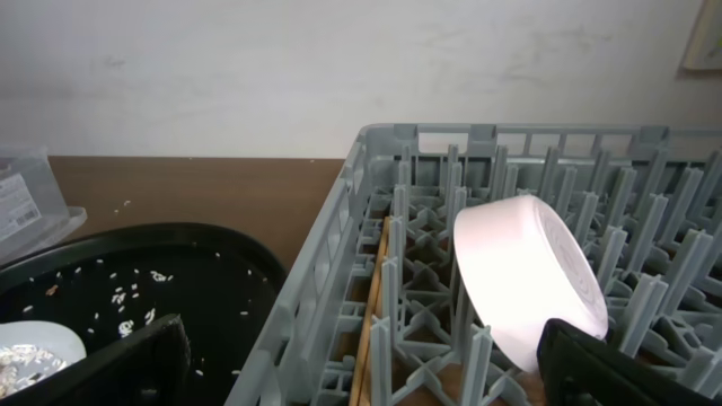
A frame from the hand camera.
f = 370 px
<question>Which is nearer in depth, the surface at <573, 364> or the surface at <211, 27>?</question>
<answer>The surface at <573, 364> is nearer the lens.</answer>
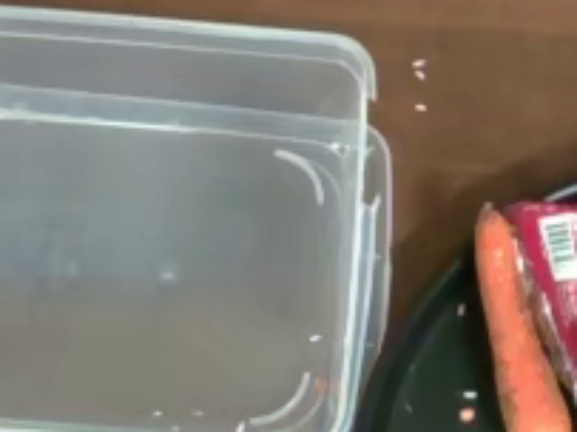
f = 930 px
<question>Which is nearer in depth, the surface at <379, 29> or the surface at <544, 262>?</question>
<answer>The surface at <544, 262> is nearer the lens.</answer>
